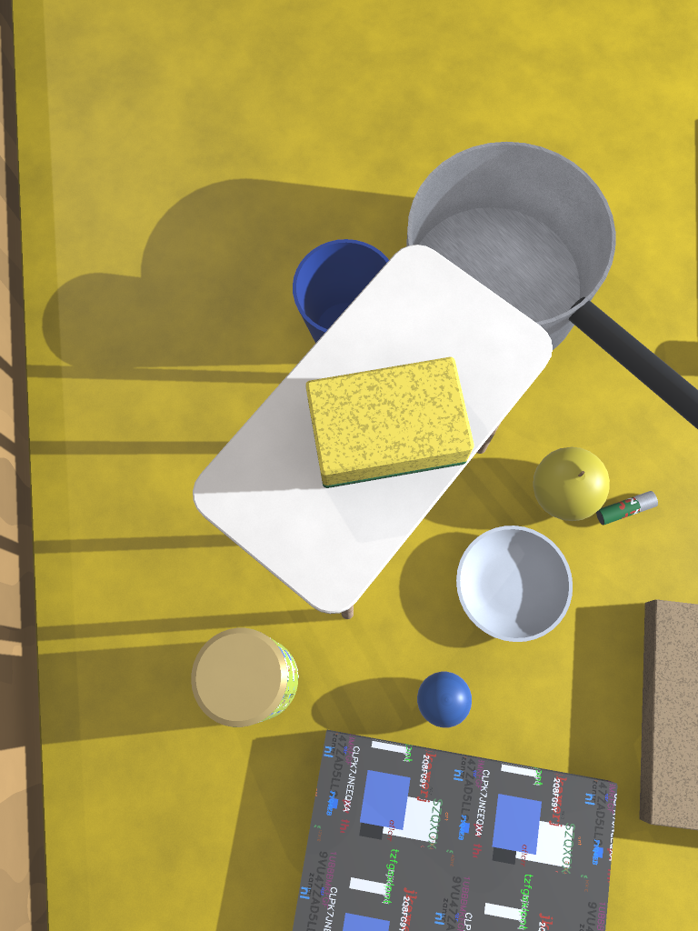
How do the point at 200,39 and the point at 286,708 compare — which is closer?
the point at 286,708

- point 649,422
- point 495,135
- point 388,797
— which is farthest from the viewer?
point 495,135

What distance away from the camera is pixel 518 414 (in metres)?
0.744

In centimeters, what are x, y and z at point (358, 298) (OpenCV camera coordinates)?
(0.6, -10.9, 54.6)

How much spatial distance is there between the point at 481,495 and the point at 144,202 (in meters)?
0.423

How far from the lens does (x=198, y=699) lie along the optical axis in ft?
1.860

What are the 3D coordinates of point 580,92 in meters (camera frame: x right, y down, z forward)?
(0.229, -0.370, 0.830)

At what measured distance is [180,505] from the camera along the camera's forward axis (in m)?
0.725

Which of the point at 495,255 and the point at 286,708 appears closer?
the point at 286,708

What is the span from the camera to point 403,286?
0.548 m

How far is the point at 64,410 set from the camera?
748mm

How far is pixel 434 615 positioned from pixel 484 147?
396 mm

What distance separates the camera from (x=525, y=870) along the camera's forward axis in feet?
2.053

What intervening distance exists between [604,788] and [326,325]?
1.473 ft

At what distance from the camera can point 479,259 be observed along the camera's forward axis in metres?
0.779

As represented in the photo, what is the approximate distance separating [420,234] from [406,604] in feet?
1.100

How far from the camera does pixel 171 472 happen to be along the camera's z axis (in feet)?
2.403
